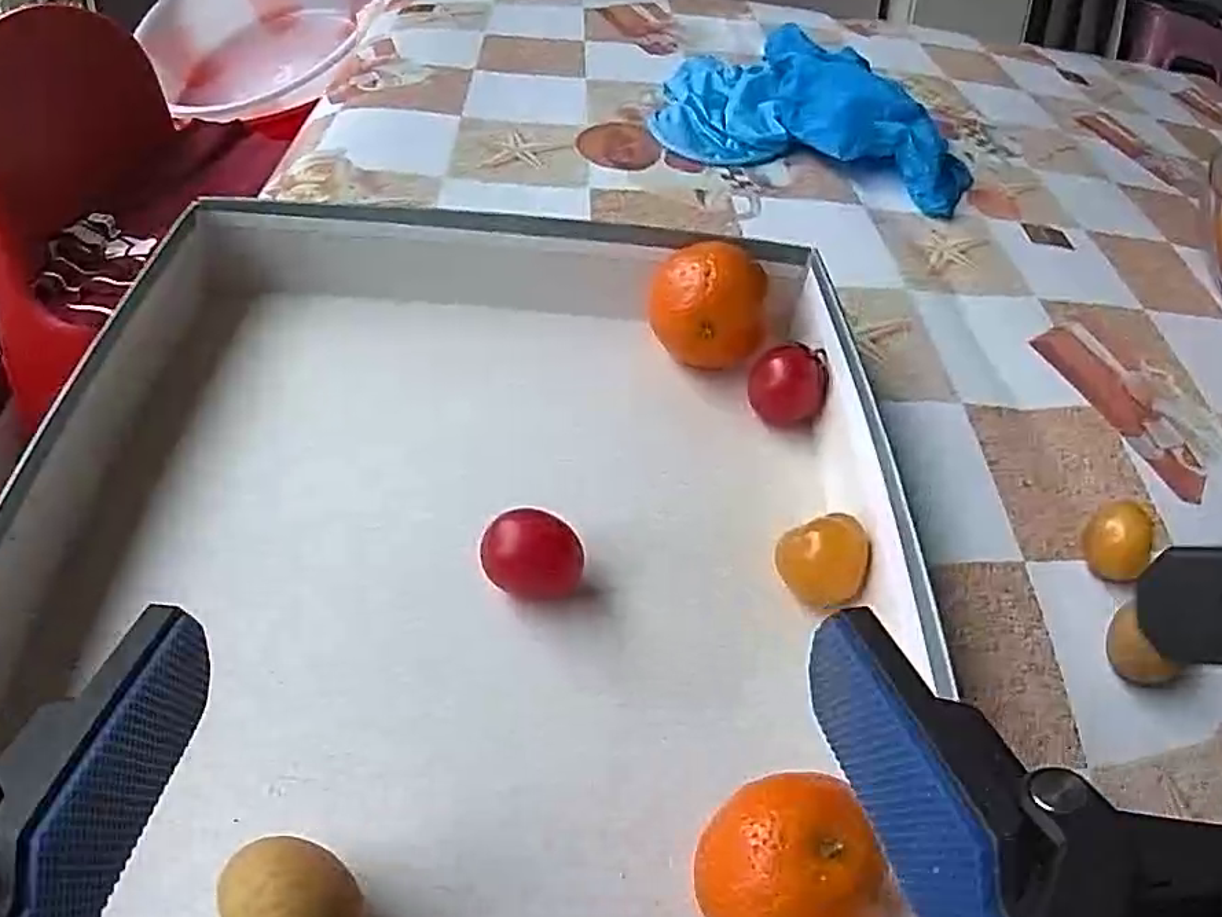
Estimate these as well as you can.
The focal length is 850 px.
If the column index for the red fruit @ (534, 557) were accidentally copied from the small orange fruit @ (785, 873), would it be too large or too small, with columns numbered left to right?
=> too large
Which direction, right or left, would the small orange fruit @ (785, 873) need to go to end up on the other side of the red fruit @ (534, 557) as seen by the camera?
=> left
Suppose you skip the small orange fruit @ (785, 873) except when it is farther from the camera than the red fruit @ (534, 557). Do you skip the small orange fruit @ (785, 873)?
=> yes
